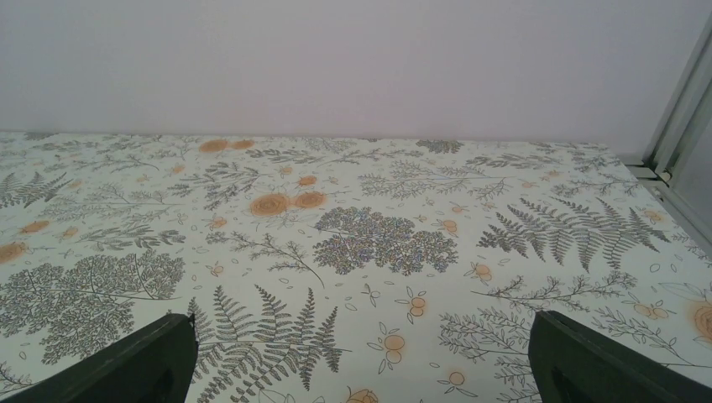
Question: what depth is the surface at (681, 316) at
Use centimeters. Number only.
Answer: 23.5

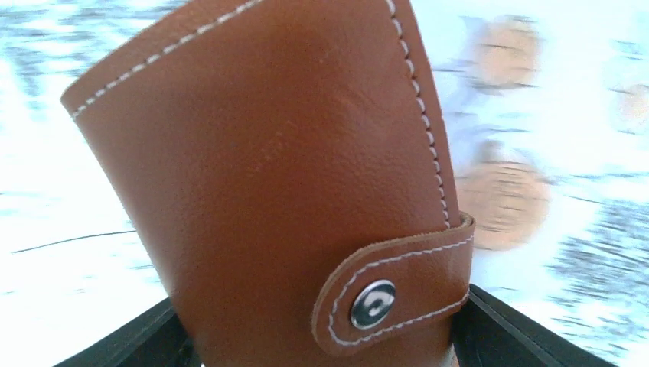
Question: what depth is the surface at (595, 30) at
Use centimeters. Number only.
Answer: 8.0

